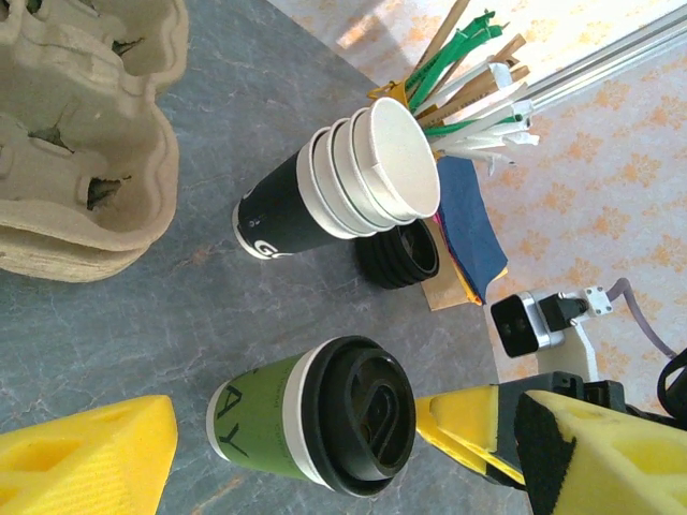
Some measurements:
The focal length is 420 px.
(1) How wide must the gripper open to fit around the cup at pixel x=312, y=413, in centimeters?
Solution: 8.0 centimeters
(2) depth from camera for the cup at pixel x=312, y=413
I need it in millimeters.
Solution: 218 millimeters
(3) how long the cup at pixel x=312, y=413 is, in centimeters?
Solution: 13.2 centimeters
